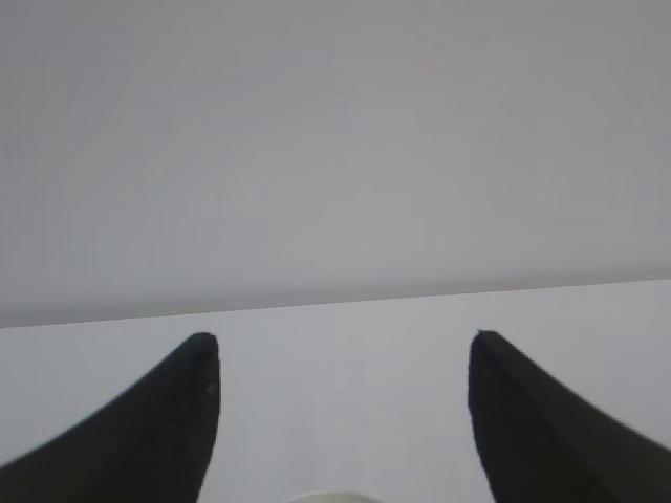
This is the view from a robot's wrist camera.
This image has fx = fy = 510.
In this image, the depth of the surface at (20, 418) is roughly 338 mm.
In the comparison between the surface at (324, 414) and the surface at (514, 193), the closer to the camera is the surface at (324, 414).
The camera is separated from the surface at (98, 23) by 344 mm.
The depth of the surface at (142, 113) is 377 mm.
